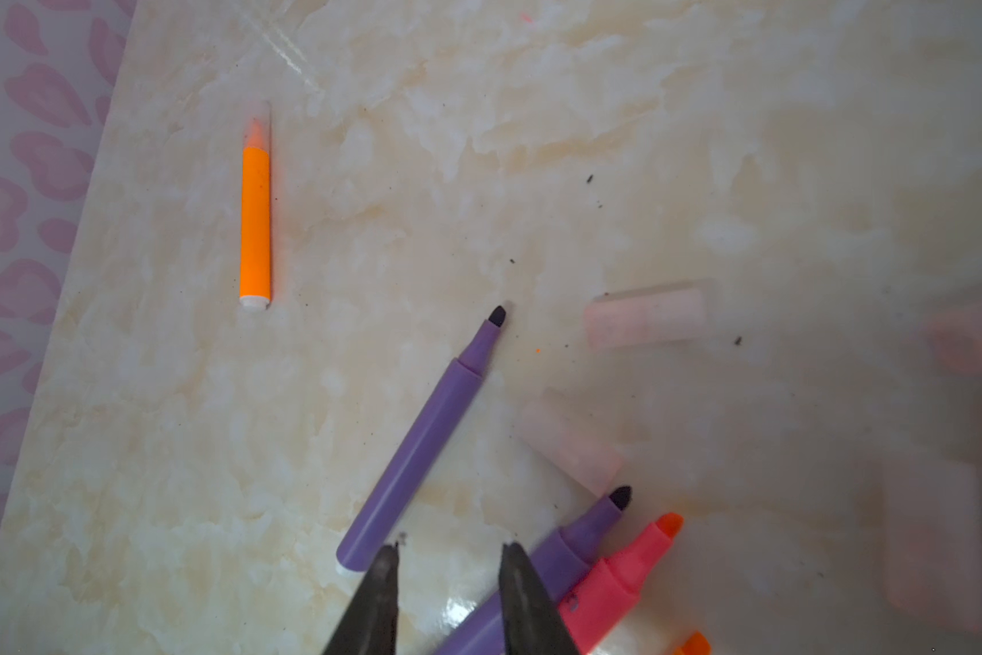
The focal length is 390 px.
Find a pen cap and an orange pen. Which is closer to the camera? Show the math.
Pen cap: pixel (562, 436), depth ~ 14.4 cm
Orange pen: pixel (256, 295), depth ~ 21.8 cm
Compare the depths: 14.4 < 21.8
Answer: pen cap
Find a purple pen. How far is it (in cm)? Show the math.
Pixel: (455, 391)
Endpoints: (347, 568), (505, 310)
Apparent size = sqrt((505 - 347)**2 + (568 - 310)**2) = 303 px
Physical size ~ 11.9 cm
Distance from the camera = focal length * physical size / apparent size = 390 * 11.9 / 303 = 15.3 cm
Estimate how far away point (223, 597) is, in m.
0.20
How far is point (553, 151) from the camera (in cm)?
16.4
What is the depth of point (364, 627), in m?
0.07
